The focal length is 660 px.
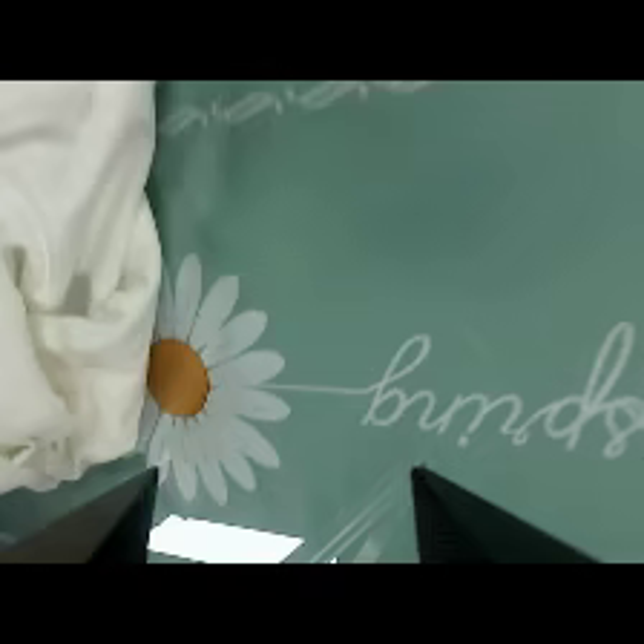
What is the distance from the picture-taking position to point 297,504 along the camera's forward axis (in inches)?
11.57

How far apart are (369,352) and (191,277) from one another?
0.090 metres

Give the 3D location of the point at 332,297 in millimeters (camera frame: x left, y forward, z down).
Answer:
(-21, 260, -24)

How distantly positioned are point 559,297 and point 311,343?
9.6 cm

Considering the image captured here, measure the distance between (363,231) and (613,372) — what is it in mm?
98

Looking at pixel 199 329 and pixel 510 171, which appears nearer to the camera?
pixel 510 171

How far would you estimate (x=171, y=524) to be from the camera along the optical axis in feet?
1.114

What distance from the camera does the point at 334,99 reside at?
24.3 centimetres

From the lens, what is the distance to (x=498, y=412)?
236 millimetres

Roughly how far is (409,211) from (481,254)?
30 millimetres

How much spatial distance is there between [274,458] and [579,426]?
0.418 ft

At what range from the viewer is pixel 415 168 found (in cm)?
23.2

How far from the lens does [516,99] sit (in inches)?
8.36

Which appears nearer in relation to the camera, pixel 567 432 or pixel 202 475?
pixel 567 432

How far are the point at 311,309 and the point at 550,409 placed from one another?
97 millimetres

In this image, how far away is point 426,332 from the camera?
243 mm

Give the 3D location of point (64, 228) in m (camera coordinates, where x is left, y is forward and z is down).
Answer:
(0.089, 0.273, -0.054)

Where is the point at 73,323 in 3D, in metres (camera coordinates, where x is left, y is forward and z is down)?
(0.090, 0.286, -0.015)

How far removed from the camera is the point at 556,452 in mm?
230

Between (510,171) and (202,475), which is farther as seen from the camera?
(202,475)

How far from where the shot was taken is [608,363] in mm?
213
